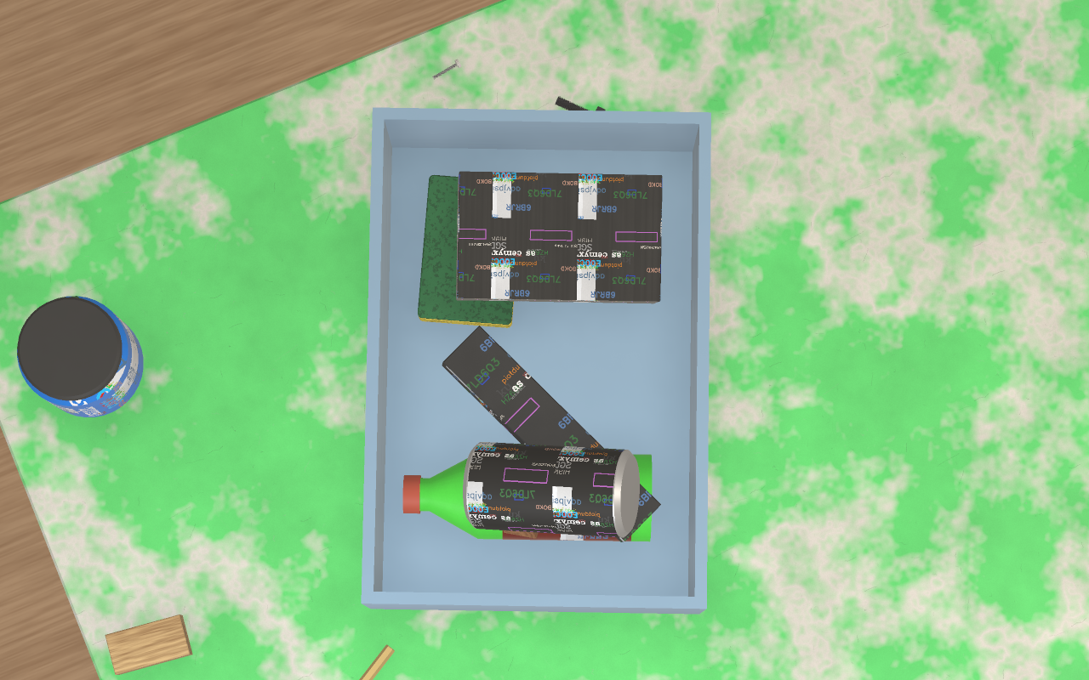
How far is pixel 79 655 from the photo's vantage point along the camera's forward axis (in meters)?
3.190

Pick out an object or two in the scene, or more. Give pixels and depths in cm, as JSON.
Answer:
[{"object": "block", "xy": [148, 644], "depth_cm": 239.3}, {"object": "box", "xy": [559, 237], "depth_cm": 236.2}]

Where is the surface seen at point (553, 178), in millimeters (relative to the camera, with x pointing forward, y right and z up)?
(2363, 7, 125)

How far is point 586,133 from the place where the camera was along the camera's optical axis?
7.830 ft

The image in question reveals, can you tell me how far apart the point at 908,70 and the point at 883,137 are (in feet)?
0.191

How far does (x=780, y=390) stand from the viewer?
7.999 ft

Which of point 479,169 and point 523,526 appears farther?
point 479,169

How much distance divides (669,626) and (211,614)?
0.363 m

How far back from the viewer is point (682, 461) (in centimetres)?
242.9

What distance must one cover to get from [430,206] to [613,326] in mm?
175

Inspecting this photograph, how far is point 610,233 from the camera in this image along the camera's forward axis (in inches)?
93.06

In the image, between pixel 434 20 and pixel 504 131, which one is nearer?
pixel 504 131

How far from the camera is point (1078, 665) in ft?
7.909

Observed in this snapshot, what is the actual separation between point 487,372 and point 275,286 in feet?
0.749

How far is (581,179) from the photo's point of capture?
236.4 centimetres

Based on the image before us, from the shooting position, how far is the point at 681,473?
2427 millimetres

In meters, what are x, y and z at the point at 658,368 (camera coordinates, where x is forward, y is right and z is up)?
(2.438, 0.091, -0.023)

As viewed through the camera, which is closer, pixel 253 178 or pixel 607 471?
pixel 607 471
